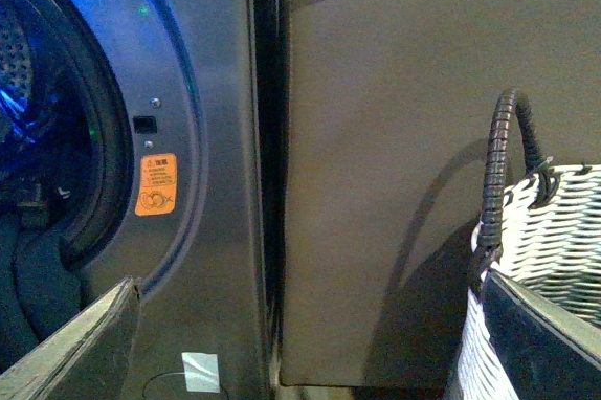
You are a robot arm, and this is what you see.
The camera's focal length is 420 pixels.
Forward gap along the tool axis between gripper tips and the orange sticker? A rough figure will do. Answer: 22 centimetres.
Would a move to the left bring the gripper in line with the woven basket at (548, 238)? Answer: No.
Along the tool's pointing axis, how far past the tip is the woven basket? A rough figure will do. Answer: 18 centimetres.
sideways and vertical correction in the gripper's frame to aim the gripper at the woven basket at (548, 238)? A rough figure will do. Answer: Right: 21 centimetres; down: 12 centimetres.
